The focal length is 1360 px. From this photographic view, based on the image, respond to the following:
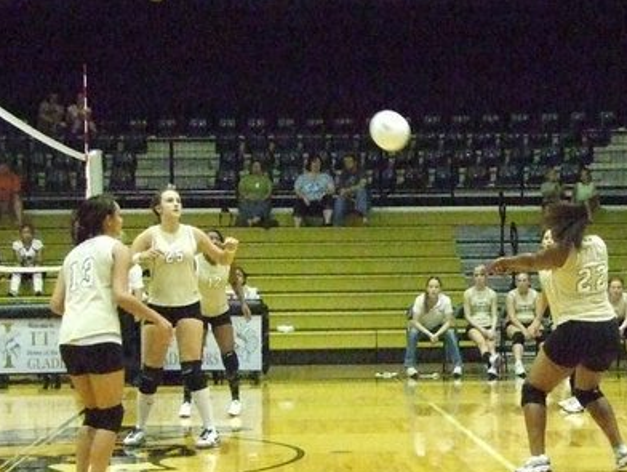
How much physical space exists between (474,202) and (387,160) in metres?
1.82

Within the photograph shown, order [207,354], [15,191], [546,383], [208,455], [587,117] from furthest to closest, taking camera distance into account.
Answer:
1. [587,117]
2. [15,191]
3. [207,354]
4. [208,455]
5. [546,383]

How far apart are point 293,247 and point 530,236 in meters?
4.07

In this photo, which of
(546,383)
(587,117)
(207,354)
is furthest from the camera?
(587,117)

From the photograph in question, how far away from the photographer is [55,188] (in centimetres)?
2400

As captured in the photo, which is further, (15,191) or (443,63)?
(443,63)

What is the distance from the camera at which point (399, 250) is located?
75.4 feet

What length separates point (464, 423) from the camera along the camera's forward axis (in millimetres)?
12088

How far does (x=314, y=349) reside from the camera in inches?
813

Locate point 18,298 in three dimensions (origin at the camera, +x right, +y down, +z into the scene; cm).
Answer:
(-422, 89, 1992)

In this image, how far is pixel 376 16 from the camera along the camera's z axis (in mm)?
27494

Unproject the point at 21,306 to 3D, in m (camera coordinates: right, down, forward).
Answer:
(-3.75, 0.90, 17.90)

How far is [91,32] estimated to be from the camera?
2755 cm

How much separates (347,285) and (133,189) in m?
5.09

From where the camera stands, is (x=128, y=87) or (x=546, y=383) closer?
(x=546, y=383)

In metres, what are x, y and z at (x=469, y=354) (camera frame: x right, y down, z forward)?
(2.44, 1.85, 21.30)

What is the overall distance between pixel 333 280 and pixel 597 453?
12487mm

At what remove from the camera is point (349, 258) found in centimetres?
2261

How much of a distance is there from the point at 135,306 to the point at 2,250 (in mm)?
14762

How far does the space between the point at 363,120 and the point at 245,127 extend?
7.68 feet

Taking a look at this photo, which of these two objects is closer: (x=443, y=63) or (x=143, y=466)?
(x=143, y=466)

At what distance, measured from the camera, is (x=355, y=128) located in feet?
85.9

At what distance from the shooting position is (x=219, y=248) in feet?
32.1
